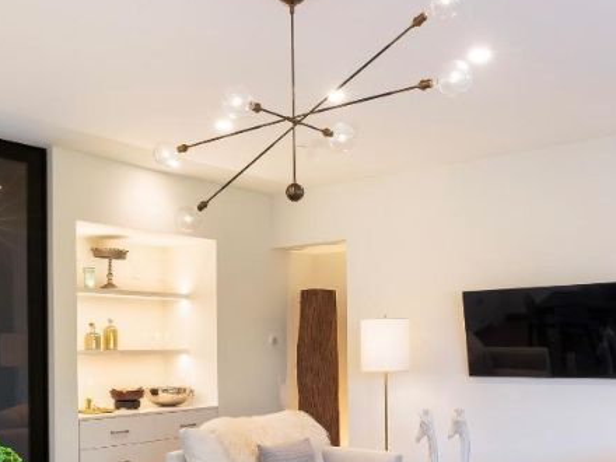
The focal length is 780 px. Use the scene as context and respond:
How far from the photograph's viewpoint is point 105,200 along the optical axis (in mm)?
6138

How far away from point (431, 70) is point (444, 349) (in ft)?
9.12

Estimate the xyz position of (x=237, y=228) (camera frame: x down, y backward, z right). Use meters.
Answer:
(0.01, -7.19, -0.66)

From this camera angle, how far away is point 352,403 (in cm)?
692

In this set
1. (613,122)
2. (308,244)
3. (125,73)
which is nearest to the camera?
(125,73)

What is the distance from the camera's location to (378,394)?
22.3 ft

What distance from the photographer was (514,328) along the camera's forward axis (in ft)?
19.6

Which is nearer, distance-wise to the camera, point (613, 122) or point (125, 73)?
point (125, 73)

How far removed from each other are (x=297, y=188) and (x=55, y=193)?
2961mm

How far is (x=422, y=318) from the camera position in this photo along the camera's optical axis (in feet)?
21.6

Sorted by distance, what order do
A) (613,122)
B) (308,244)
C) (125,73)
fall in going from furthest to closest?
(308,244) → (613,122) → (125,73)

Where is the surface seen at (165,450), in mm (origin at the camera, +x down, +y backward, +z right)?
(1810, -6172, -1175)

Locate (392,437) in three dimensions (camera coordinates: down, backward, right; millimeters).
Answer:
(1814, -6637, 729)

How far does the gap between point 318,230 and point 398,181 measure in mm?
915

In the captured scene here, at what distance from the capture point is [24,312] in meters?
5.59

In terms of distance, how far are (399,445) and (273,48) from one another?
3864mm

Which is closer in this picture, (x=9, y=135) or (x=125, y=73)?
(x=125, y=73)

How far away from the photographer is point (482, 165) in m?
6.43

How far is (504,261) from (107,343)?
3.25m

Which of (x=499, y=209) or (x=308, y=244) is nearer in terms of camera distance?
(x=499, y=209)

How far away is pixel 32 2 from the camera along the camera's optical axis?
350 centimetres

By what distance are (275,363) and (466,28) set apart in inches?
168

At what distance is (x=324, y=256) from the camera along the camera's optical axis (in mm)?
8763
